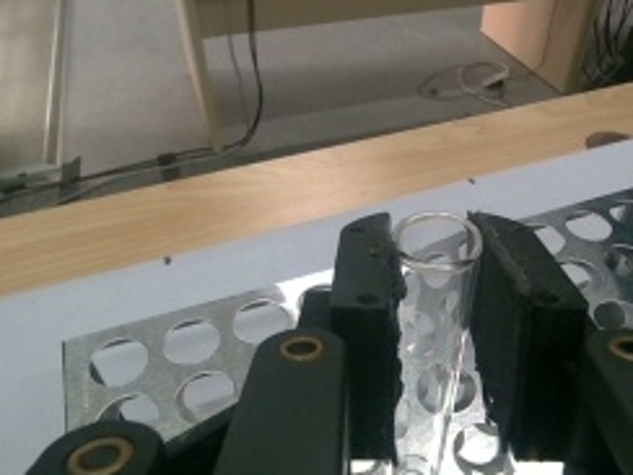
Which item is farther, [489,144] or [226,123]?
[226,123]

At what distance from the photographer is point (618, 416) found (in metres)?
0.060

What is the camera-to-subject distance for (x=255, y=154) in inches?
62.87

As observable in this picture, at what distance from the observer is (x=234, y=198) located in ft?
1.323

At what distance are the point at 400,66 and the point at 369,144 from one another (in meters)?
1.644

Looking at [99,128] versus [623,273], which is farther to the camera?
[99,128]

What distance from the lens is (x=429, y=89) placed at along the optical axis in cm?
184.0

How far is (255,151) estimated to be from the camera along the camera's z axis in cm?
161.1

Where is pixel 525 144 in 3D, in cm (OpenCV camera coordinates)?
(16.8, -7.5, 43.9)

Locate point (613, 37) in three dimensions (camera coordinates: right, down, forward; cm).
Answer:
(89.2, -60.1, 162.1)

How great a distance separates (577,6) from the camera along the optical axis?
62.92 inches

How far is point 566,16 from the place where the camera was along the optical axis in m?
1.652

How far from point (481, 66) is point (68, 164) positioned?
53.77 inches

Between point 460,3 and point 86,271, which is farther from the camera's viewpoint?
point 460,3

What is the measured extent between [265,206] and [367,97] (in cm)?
149.8

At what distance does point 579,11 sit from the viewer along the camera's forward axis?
158.8cm

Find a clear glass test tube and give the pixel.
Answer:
(429, 333)

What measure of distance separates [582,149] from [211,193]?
0.287 metres
